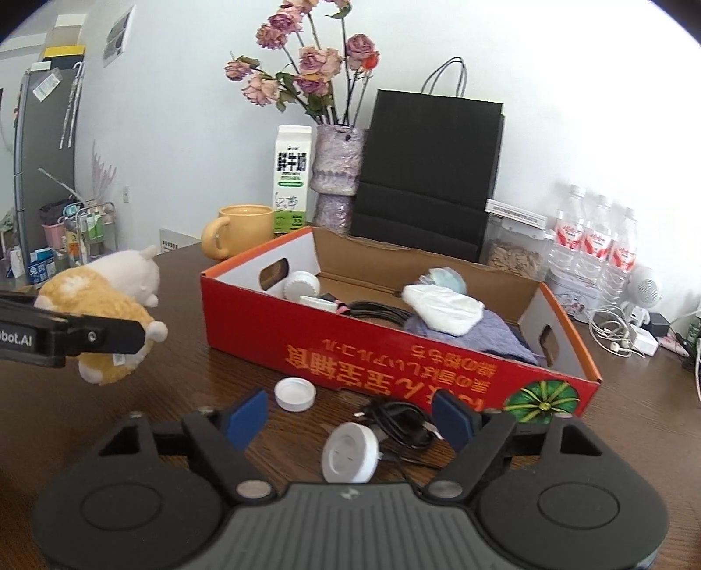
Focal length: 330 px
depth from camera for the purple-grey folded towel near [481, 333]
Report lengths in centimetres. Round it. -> 25 centimetres
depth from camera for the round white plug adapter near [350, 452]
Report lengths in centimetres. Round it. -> 17 centimetres
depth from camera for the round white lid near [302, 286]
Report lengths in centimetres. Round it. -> 36 centimetres
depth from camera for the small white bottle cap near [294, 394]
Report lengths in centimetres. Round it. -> 24 centimetres
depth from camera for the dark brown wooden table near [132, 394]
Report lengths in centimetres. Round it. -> 21 centimetres
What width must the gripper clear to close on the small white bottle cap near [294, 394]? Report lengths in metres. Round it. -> 0.03 metres
